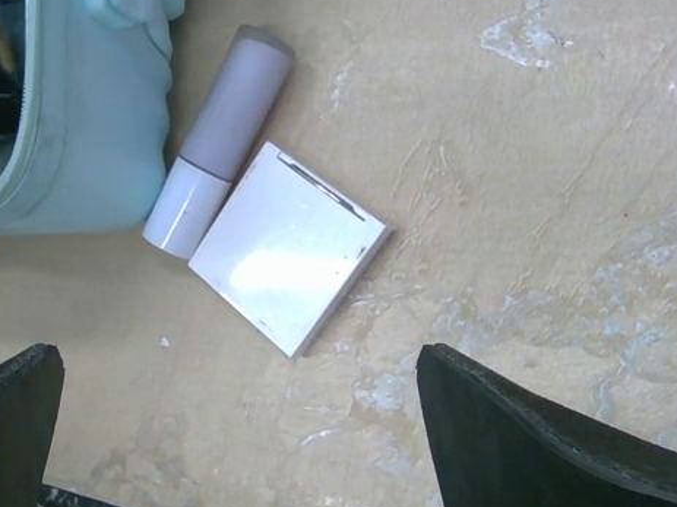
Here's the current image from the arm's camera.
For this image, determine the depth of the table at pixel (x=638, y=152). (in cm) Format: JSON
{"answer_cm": 26.9}
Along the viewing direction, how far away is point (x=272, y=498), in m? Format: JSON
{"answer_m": 0.308}
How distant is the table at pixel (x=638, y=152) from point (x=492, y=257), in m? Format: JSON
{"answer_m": 0.067}
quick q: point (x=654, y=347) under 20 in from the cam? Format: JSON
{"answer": true}
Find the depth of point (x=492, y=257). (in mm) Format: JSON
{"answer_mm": 284}
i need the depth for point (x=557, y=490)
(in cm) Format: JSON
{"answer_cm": 8.8}
